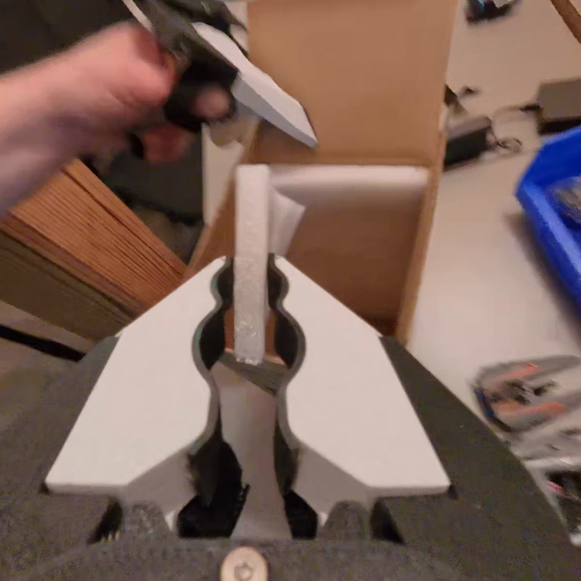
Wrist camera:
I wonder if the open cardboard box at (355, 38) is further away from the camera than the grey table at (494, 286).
No

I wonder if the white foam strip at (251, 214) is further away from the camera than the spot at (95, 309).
No

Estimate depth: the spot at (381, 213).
Roughly 28.8 centimeters.

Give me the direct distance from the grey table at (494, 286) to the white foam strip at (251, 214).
They're about 44.7 centimeters apart.

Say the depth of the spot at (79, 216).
About 52.1 centimeters from the camera.

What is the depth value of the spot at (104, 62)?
That's 25.7 centimeters.

